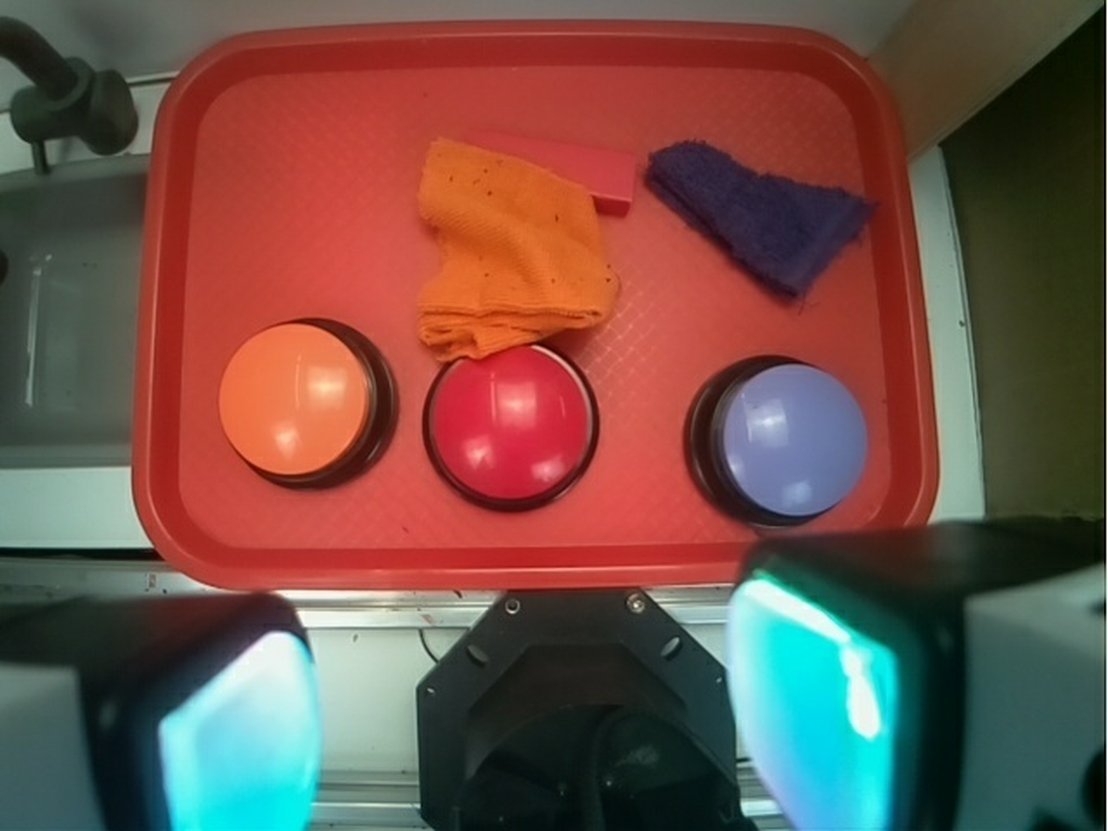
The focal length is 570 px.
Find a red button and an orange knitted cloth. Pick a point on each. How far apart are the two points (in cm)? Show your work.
Red button: pixel (513, 426), depth ≈ 25.9 cm
Orange knitted cloth: pixel (513, 248), depth ≈ 26.0 cm
Difference across the image ≈ 8.1 cm
Depth difference = 26.0 - 25.9 = 0.1 cm
Distance = sqrt(difference across the image^2 + depth difference^2) = sqrt(8.1^2 + 0.1^2) = 8.1 cm
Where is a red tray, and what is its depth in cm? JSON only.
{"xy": [191, 260], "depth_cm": 30.3}
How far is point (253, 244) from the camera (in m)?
0.304
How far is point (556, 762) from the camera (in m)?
0.205
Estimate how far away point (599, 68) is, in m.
0.314
